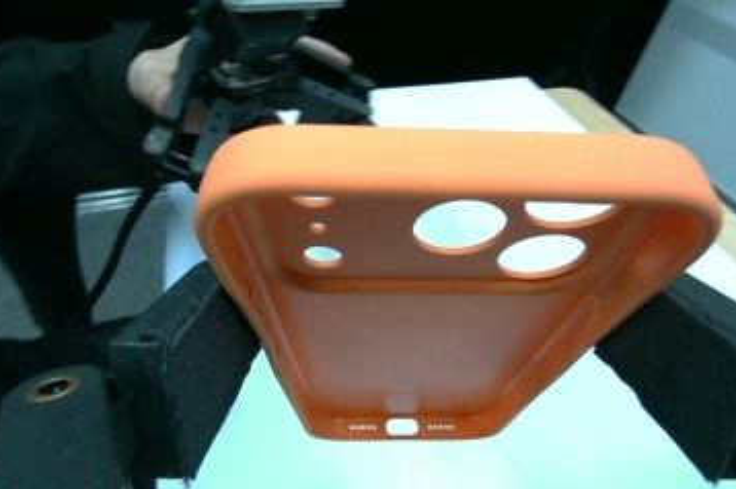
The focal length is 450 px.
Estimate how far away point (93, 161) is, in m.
0.333
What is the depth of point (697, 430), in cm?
7.1
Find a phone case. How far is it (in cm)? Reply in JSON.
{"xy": [436, 309], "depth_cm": 8.9}
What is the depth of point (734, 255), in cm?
44.4
